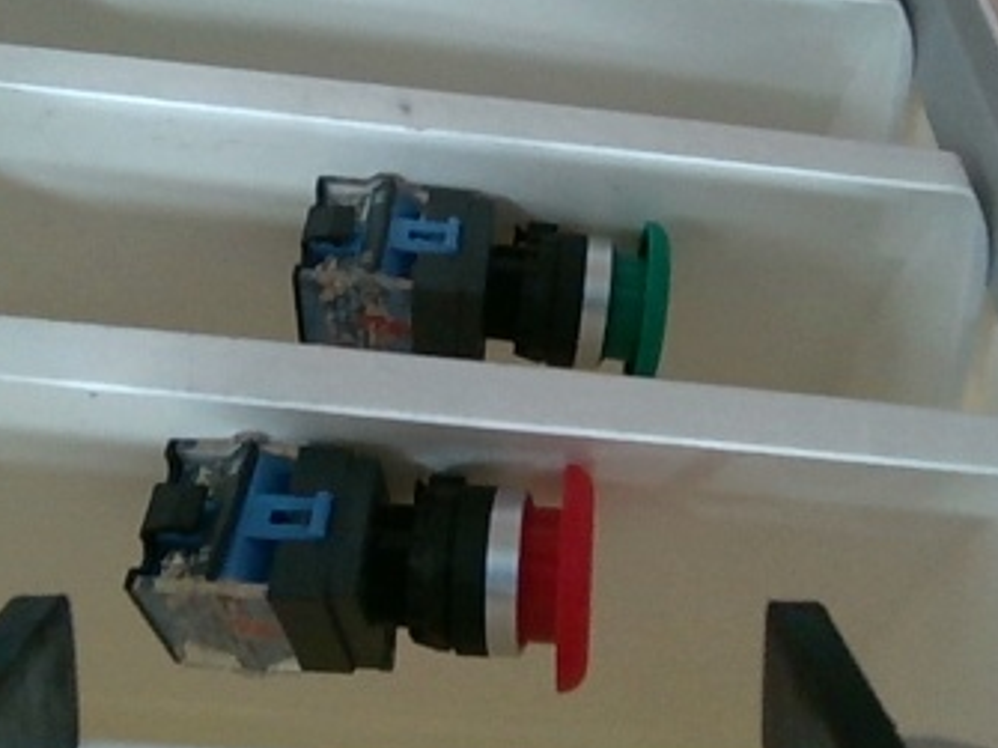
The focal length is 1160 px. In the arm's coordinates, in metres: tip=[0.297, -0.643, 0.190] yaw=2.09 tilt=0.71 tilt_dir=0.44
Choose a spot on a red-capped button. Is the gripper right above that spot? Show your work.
Red-capped button: at (370, 561)
Where the gripper would land: (448, 418)
Error right in the image ≈ -0.012 m
Error up in the image ≈ -0.019 m
Image right, in the arm's axes = (cos(yaw), sin(yaw)) = (cos(2.09), sin(2.09)) = (-0.496, 0.868)
Image up, in the arm's axes = (-sin(yaw), cos(yaw)) = (-0.868, -0.496)
Move = error right × image right + error up × image up = -0.012 × (-0.496, 0.868) + (-0.019) × (-0.868, -0.496) = (0.022, -0.001) m
Target = tip + move = (0.297, -0.643) + (0.022, -0.001) = (0.319, -0.644) m
Distance to move = √(0.022² + (-0.001)²) = 0.022 m
Lined up (within 0.02 m)? 0.022 ≥ 0.02, so no
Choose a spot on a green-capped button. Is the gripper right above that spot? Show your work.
Green-capped button: at (487, 284)
Where the gripper would land: (448, 418)
Error right in the image ≈ 0.003 m
Error up in the image ≈ -0.019 m, after correcting for the viewing angle (in raw pixels, the point is above the landing spot)
Image right, in the arm's axes = (cos(yaw), sin(yaw)) = (cos(2.09), sin(2.09)) = (-0.496, 0.868)
Image up, in the arm's axes = (-sin(yaw), cos(yaw)) = (-0.868, -0.496)
Move = error right × image right + error up × image up = 0.003 × (-0.496, 0.868) + (-0.019) × (-0.868, -0.496) = (0.015, 0.012) m
Target = tip + move = (0.297, -0.643) + (0.015, 0.012) = (0.312, -0.631) m
Distance to move = √(0.015² + 0.012²) = 0.019 m
Lined up (within 0.02 m)? 0.019 < 0.02, so yes
